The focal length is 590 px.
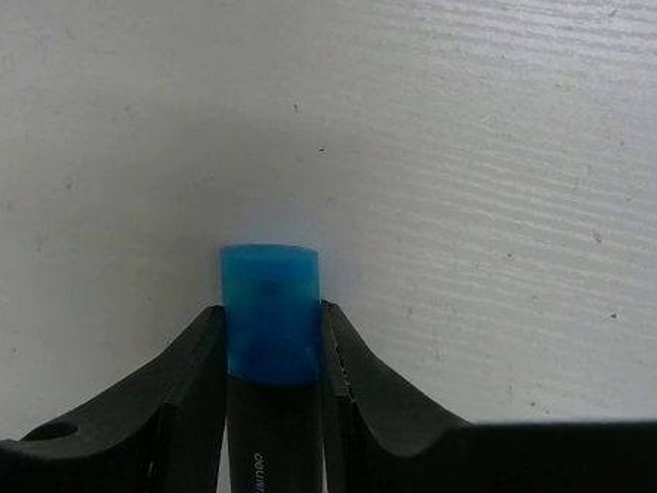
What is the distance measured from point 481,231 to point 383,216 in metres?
0.025

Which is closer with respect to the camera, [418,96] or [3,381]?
[418,96]

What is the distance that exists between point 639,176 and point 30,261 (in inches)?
6.29

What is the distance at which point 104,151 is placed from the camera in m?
0.149

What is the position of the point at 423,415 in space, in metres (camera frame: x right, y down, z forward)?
(0.013, 0.023, 0.079)

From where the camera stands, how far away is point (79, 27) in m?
0.142

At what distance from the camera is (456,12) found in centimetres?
13.8

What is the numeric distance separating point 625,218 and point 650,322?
29mm

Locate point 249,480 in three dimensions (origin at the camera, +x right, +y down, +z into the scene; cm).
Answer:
(-2.1, 6.1, 15.2)

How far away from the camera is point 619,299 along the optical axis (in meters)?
0.153

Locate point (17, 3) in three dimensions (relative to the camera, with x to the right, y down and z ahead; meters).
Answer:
(-0.078, -0.061, 0.141)

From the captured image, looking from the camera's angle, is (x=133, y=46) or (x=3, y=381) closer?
(x=133, y=46)

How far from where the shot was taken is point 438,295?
0.154 meters

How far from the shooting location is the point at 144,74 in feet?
0.472

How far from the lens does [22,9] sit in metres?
0.141

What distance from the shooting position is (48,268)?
15.7cm

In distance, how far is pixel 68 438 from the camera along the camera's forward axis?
0.067 metres

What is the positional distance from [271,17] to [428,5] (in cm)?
3.7

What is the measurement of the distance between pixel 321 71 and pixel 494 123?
4.4 centimetres

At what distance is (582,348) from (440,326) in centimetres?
3.7
